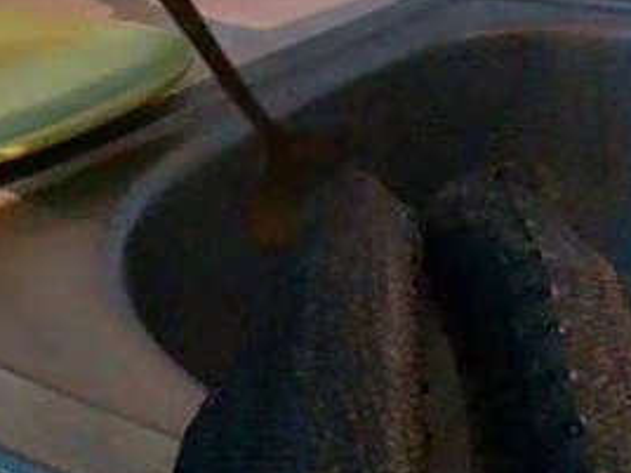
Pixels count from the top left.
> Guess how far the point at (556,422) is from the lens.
6.5 centimeters
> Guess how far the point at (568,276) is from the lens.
7.4 centimeters
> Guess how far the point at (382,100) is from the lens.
39.3 centimeters
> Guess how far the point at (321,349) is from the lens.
6.9 centimeters
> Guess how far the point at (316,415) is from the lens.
6.5 centimeters
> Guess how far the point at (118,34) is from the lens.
37.4 centimeters
